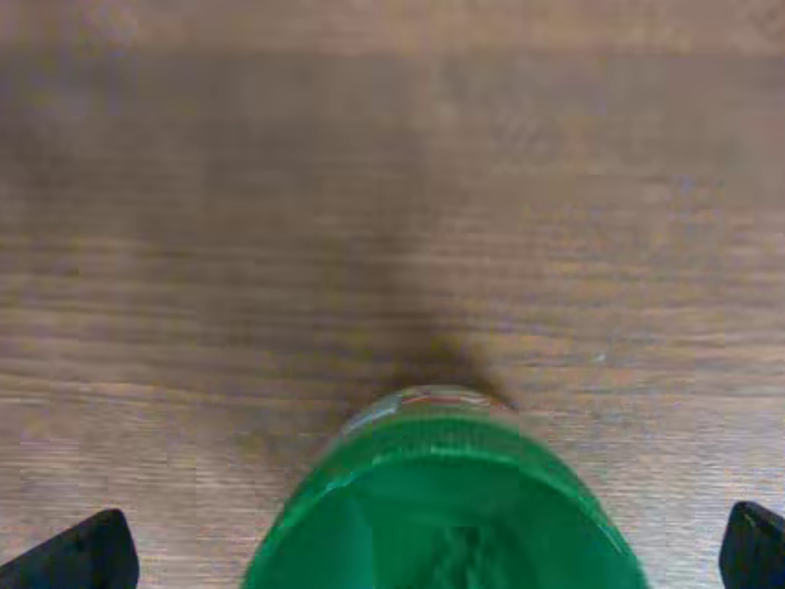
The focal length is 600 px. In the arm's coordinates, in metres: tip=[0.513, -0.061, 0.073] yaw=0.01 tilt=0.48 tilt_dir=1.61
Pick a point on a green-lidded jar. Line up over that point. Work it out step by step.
Green-lidded jar: pixel (444, 551)
Going straight down, the gripper lands at: (425, 540)
Gap right in the picture: about 0.003 m
Gap up in the picture: about 0.001 m
Picture right, in the arm's axes = (cos(yaw), sin(yaw)) = (cos(0.01), sin(0.01)) = (1.000, 0.010)
Picture up, in the arm's axes = (-sin(yaw), cos(yaw)) = (-0.010, 1.000)
Move = gap right * picture right + gap up * picture up = 0.003 * (1.000, 0.010) + 0.001 * (-0.010, 1.000) = (0.003, 0.001) m
New position = tip + move = (0.513, -0.061) + (0.003, 0.001) = (0.516, -0.060) m
Length of the move = sqrt(0.003^2 + 0.001^2) = 0.003 m
Lined up before moving (within 0.02 m)? 0.003 < 0.02, so yes
